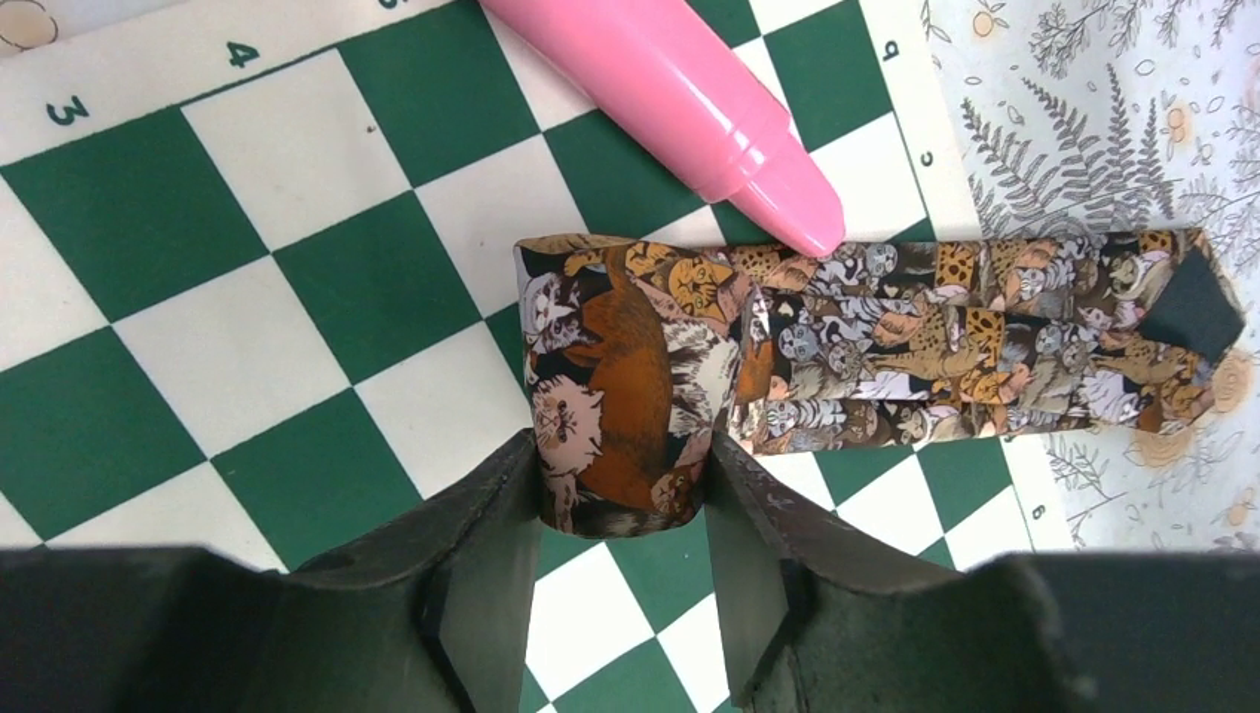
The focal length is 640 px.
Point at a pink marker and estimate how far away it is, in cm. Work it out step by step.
Pixel: (636, 51)
Endpoints: (641, 143), (726, 48)
Apparent span = sqrt((726 - 641)^2 + (143 - 48)^2) = 127 px
True span ≈ 3.0 cm
Depth = focal length * true span / apparent span = 640 * 3.0 / 127 = 15.1 cm
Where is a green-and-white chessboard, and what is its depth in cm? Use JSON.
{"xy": [286, 162], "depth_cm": 15.1}
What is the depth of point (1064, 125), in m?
0.234
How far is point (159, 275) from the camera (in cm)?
14.5
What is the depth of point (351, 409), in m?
0.162
